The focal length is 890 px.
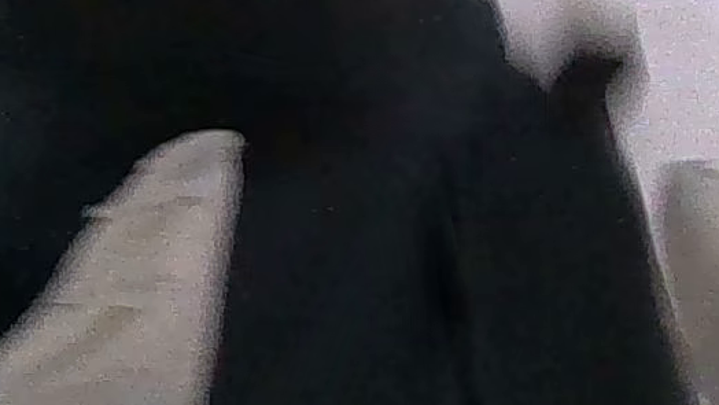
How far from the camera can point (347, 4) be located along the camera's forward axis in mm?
325

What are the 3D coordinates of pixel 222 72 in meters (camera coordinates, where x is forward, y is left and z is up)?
(0.301, 0.046, 0.044)

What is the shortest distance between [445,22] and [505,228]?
0.08 meters

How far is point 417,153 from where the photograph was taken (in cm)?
31.4

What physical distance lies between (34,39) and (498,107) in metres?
0.17

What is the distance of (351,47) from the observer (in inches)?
12.52

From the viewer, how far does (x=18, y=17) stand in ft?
0.94

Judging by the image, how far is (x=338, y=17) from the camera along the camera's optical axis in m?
0.32

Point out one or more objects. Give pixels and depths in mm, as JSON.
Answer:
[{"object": "black bag", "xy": [335, 249], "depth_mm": 282}]

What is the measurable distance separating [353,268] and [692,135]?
10.10 inches

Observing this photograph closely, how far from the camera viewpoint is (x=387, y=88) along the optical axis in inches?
12.50

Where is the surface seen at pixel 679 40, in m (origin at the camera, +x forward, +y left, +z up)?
(0.488, -0.177, 0.090)

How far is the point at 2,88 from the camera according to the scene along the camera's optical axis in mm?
278

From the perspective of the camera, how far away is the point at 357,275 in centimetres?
28.0

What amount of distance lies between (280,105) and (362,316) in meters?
0.08
